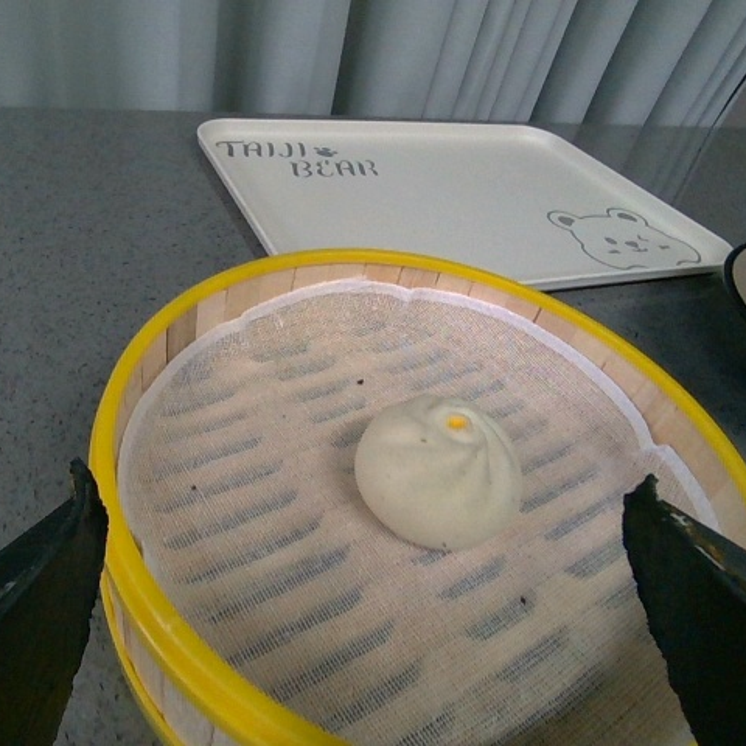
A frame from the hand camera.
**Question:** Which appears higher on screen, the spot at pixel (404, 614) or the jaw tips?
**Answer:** the jaw tips

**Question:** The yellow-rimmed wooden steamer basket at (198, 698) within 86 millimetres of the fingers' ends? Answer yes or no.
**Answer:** yes

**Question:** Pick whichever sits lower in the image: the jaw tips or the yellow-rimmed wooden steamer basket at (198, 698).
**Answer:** the yellow-rimmed wooden steamer basket at (198, 698)

